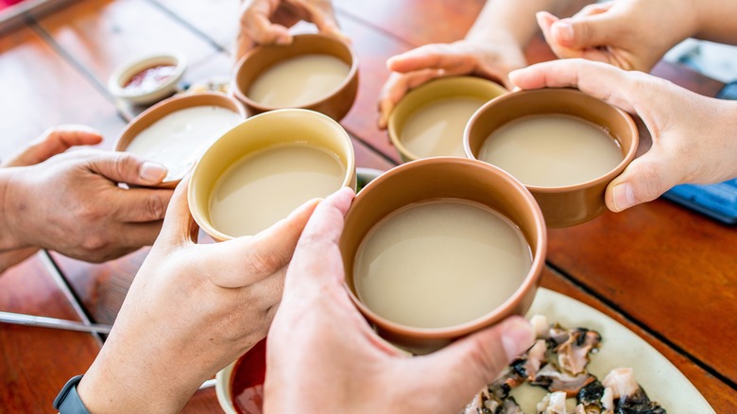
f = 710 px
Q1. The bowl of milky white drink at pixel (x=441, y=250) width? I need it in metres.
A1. 0.112

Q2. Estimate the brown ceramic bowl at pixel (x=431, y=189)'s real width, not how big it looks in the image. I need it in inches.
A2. 4.3

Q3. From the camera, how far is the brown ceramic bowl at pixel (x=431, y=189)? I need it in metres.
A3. 0.404

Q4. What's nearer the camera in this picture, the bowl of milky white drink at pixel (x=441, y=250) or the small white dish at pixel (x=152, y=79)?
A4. bowl of milky white drink

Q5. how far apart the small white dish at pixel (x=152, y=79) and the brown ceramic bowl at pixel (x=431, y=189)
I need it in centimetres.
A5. 42.9

